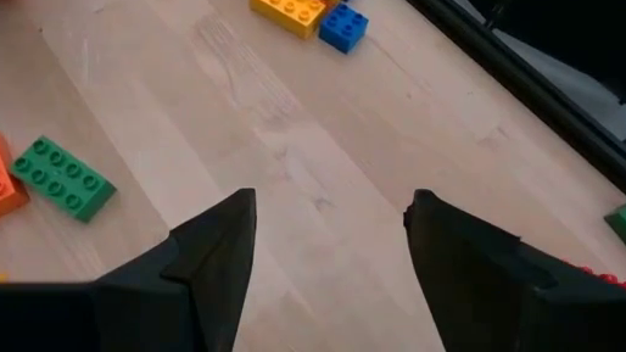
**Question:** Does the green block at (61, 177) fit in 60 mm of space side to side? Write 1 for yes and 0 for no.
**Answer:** 1

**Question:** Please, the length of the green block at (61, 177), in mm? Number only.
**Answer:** 67

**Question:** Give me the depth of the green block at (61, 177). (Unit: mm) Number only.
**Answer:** 273

